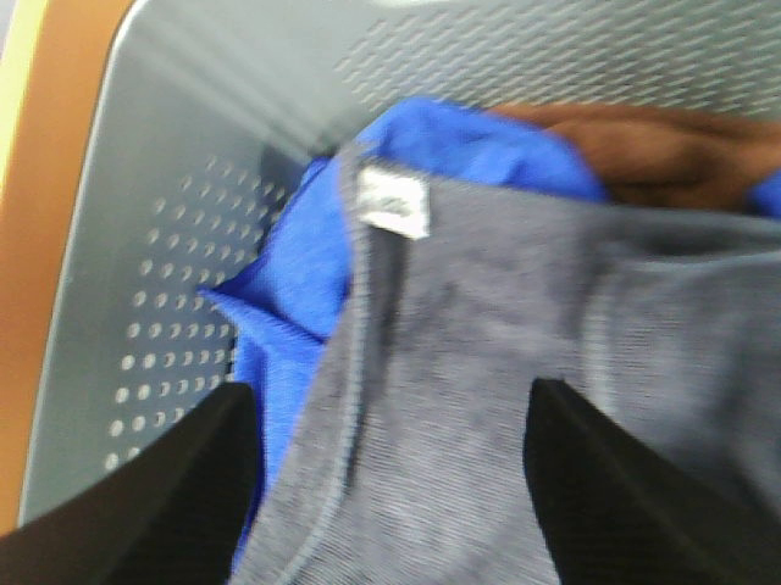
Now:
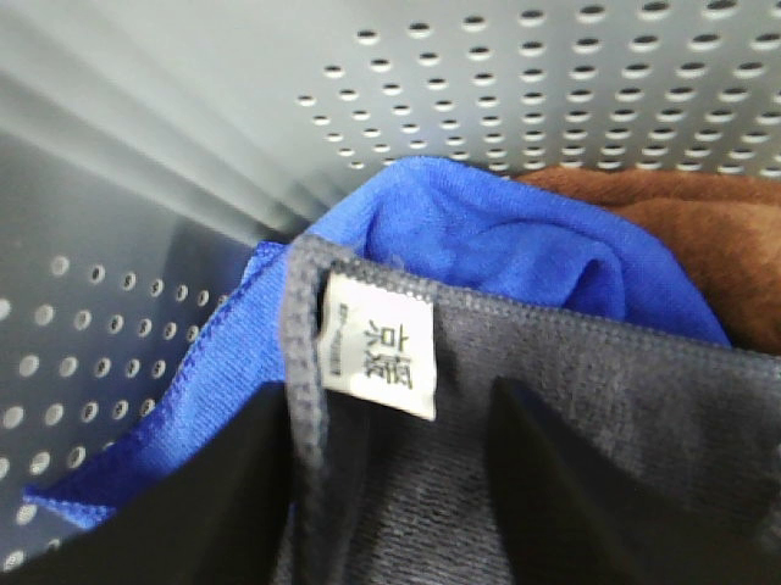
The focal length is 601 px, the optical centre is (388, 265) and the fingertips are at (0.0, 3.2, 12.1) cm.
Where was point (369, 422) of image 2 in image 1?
[391, 244]
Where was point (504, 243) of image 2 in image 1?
[470, 151]
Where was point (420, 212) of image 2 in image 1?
[417, 133]
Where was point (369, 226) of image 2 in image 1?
[385, 141]
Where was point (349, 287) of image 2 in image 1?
[374, 174]
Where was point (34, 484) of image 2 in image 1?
[202, 286]
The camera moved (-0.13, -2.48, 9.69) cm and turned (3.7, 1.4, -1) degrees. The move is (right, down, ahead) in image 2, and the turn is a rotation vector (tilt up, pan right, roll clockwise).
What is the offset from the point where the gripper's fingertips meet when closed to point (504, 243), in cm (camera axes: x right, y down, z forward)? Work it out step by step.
In image 1: (470, 151)
Lens distortion: small
Without the rotation = (470, 151) rotated by (-3.7, -1.4, 1) degrees = (456, 192)
Shift in y = 192 - 243 = -51 px
Pixels from centre = 192 - 265 = -73 px
Depth = (focal length * move down - pixels from centre * move ahead) / shift = (601 * (-2.48) - (-73) * 9.69) / (-51) = (-1490.48 - (-707.37)) / (-51) = -783.11 / (-51) = 15.4 cm
Right of the camera = (x - centre x) * depth / focal length = (504 - 388) * 15.4 / 601 = 3.0 cm
Down from the camera = (y - centre y) * depth / focal length = (243 - 265) * 15.4 / 601 = -0.6 cm
Offset = (right, down, depth) - fingertips = (3.0, -0.6, 15.4) - (0.0, 3.2, 12.1) = (3.0, -3.8, 3.3) cm
Between the fingers? no
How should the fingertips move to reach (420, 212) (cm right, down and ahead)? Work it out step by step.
In image 1: (417, 133)
Lens distortion: small
Without the rotation = (417, 133) rotated by (-3.7, -1.4, 1) degrees = (404, 174)
Shift in y = 174 - 212 = -38 px
Pixels from centre = 174 - 265 = -91 px
Depth = (focal length * move down - pixels from centre * move ahead) / shift = (601 * (-2.48) - (-91) * 9.69) / (-38) = (-1490.48 - (-881.79)) / (-38) = -608.69 / (-38) = 16.0 cm
Right of the camera = (x - centre x) * depth / focal length = (420 - 388) * 16.0 / 601 = 0.9 cm
Down from the camera = (y - centre y) * depth / focal length = (212 - 265) * 16.0 / 601 = -1.4 cm
Offset = (right, down, depth) - fingertips = (0.9, -1.4, 16.0) - (0.0, 3.2, 12.1) = (0.9, -4.6, 3.9) cm
Between the fingers? no
